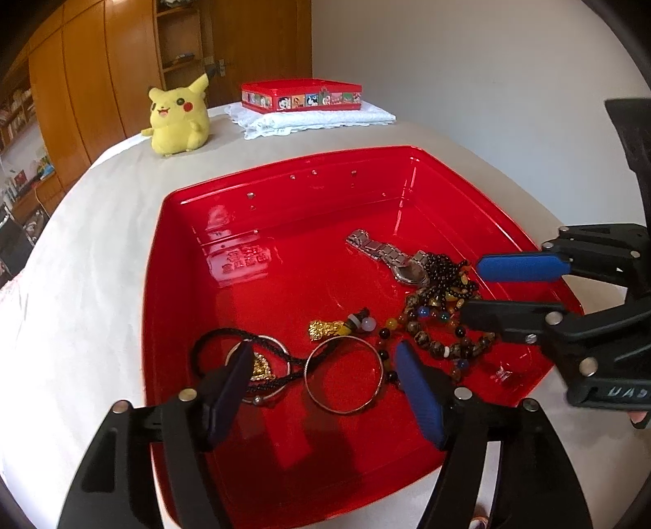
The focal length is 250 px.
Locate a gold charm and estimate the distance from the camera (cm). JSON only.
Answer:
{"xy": [325, 327], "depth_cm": 16.4}

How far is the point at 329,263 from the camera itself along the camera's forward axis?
8.29 inches

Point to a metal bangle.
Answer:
[344, 375]

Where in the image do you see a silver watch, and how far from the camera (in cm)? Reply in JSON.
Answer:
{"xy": [390, 257], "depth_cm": 20.3}

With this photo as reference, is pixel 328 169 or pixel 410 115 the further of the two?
pixel 410 115

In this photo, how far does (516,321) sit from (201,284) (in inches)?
8.45

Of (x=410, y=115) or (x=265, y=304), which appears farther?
(x=410, y=115)

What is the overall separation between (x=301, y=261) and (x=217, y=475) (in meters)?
0.175

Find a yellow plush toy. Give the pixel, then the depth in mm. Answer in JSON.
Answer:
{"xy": [177, 121], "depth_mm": 344}

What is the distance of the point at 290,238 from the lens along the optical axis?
0.754 ft

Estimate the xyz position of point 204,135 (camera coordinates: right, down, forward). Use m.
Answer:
(-0.235, -0.254, 0.404)

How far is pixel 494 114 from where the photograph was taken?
0.730 m

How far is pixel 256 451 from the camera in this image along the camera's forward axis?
11.2 cm

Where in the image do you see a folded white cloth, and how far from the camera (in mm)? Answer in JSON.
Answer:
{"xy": [317, 119], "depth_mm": 449}

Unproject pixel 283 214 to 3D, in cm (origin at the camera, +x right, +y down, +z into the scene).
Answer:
(-3.9, -4.8, 23.2)

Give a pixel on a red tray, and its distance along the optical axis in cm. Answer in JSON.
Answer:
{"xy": [284, 195], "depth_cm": 22.1}

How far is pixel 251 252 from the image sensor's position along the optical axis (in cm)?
21.7

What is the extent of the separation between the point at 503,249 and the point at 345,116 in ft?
1.451

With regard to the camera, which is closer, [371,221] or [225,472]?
[225,472]

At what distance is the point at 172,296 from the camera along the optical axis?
0.456 ft

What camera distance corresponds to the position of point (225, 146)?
0.403 metres

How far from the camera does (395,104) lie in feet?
4.114

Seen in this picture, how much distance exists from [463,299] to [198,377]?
0.194 m
